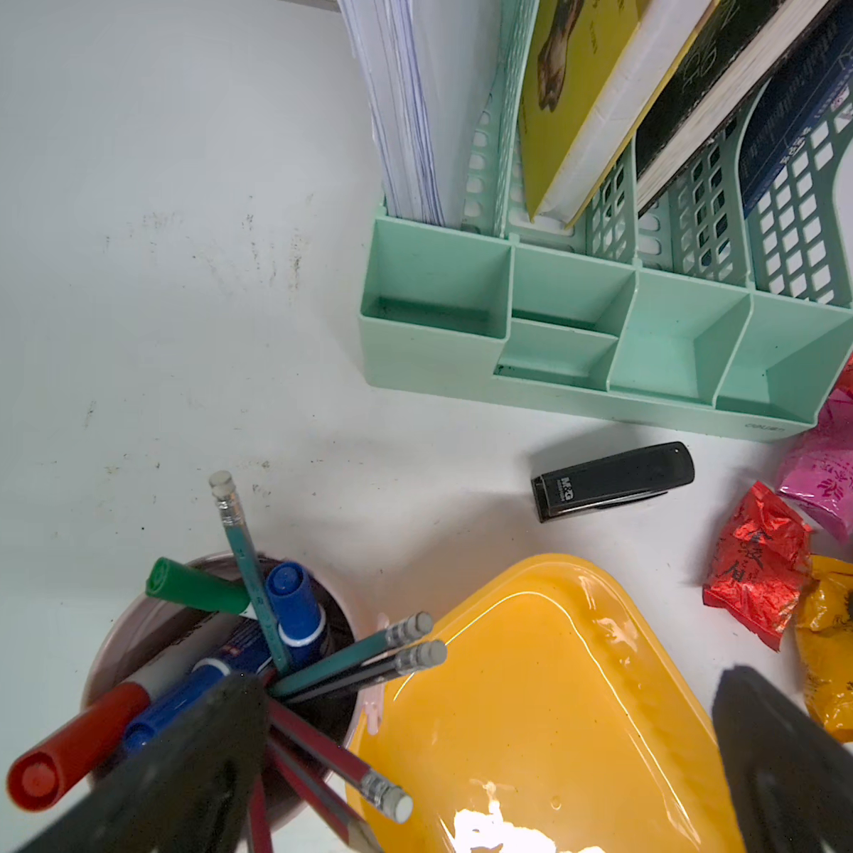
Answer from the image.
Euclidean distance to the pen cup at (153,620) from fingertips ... 0.169 meters
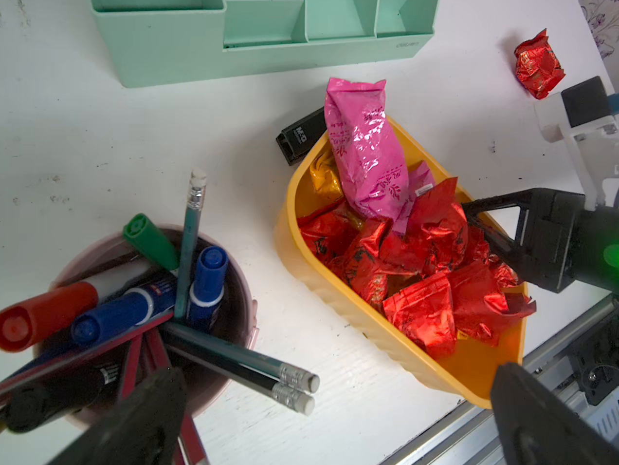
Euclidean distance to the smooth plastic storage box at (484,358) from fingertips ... 0.229 meters
